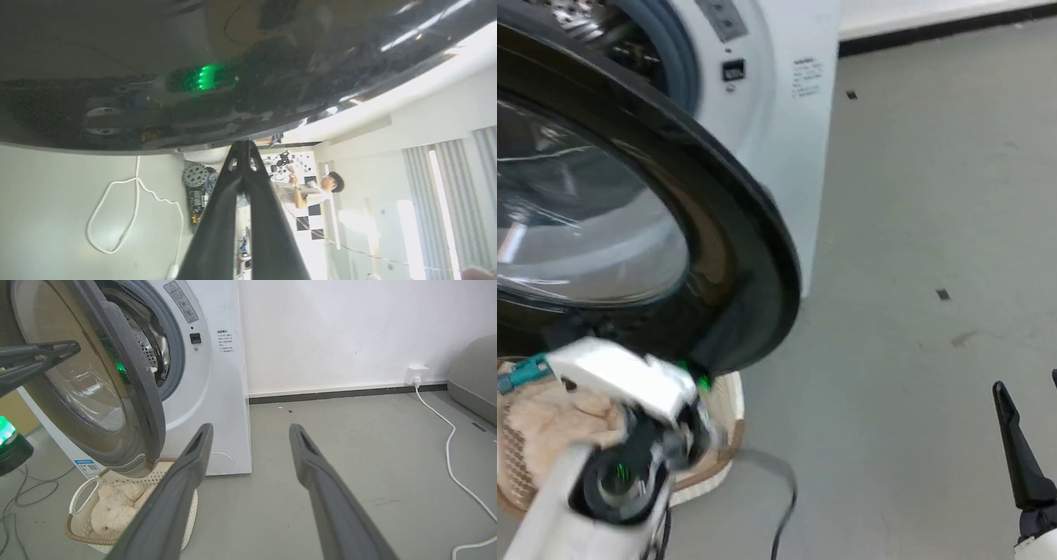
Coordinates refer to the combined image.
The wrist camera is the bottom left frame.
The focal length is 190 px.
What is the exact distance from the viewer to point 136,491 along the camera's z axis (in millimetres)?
522

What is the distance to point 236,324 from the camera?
0.40 m

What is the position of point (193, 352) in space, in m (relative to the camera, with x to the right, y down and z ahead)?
(-0.130, -0.161, 0.445)

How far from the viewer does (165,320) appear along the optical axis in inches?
15.86

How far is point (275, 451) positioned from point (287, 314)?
2.014ft

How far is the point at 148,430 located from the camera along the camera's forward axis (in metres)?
0.27

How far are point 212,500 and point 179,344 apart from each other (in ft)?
1.59

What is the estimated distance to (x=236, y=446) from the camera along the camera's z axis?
1.958 feet

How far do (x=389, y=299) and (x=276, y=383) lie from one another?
0.63 meters

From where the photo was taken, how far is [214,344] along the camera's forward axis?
0.42 m

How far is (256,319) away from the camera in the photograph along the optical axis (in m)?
0.85

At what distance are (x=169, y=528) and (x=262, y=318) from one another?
93.7 centimetres

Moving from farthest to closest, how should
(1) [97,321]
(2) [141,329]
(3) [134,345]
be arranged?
(2) [141,329], (3) [134,345], (1) [97,321]

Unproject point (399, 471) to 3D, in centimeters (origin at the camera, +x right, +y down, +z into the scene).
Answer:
(54.1, 18.3, 66.3)

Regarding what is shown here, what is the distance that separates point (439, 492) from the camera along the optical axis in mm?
576

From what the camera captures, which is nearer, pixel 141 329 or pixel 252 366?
pixel 141 329

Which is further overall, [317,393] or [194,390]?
[317,393]

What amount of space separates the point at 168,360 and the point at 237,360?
0.588 ft

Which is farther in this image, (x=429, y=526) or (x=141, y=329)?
(x=429, y=526)

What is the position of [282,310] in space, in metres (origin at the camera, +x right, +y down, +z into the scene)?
(0.150, -0.485, 0.836)

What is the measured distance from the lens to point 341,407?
101.0 centimetres

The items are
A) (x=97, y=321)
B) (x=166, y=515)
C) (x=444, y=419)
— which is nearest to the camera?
(x=166, y=515)

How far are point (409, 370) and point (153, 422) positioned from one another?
1.28 meters
